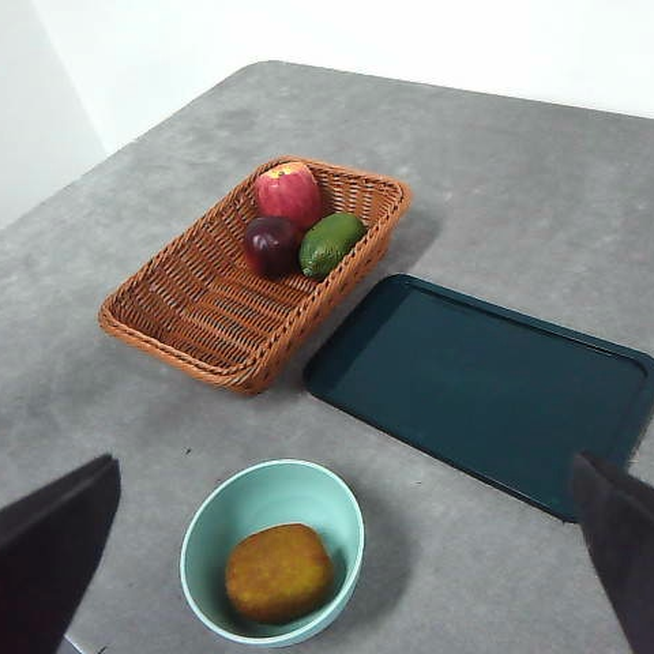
(1) Need the tray's length. A rough figure will do. Answer in a sentence.
Solution: At full length, the tray measures close to 271 millimetres.
(2) To grasp the yellow-brown fruit, what opening width is needed? A rough figure will do. Answer in a sentence.
Solution: The estimated width of the yellow-brown fruit is 68 millimetres.
(3) Which of the yellow-brown fruit and the tray is at the greater distance from the camera? Answer in a sentence.
Solution: As for the yellow-brown fruit and the tray, the farther away is the tray.
